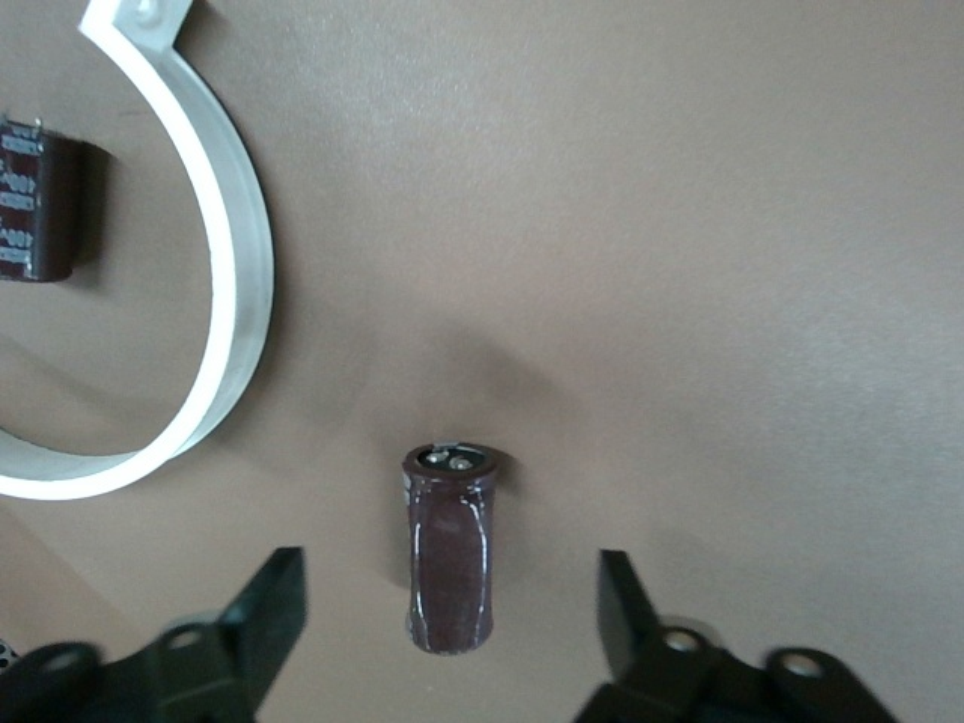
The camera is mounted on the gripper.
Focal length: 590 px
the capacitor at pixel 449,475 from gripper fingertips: 3.2cm.
